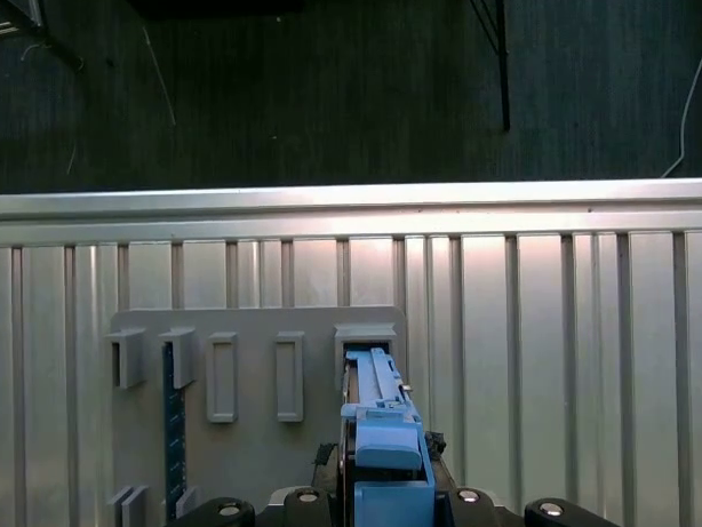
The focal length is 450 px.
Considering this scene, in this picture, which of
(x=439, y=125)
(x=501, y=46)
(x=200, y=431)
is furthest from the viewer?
(x=439, y=125)

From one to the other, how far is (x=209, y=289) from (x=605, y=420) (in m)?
0.296

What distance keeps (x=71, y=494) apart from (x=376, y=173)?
940 mm

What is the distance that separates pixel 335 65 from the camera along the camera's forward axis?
44.97 inches

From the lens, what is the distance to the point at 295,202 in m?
0.322

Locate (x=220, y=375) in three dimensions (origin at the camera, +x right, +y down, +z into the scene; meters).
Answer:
(-0.089, 0.076, 0.305)

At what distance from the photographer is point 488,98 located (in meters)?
1.142

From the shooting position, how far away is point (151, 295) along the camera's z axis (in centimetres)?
32.0

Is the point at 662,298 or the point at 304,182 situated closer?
the point at 662,298

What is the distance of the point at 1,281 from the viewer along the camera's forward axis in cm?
32.1

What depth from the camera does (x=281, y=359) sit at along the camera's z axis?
12.00 inches

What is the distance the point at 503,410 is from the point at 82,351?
303 millimetres

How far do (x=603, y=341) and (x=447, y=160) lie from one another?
2.878ft

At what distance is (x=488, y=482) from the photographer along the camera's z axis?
316 mm

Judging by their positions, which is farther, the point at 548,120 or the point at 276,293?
the point at 548,120

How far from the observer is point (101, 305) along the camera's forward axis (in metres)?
0.320

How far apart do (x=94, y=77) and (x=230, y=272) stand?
1.113 meters

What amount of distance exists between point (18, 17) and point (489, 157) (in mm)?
1077

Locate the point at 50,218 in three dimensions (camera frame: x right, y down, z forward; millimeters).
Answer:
(-218, -32, 325)

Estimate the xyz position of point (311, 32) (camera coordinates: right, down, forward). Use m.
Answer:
(-0.100, -0.582, 1.145)

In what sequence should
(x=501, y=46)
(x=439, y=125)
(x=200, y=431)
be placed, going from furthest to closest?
(x=439, y=125) → (x=501, y=46) → (x=200, y=431)

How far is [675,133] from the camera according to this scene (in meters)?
1.156
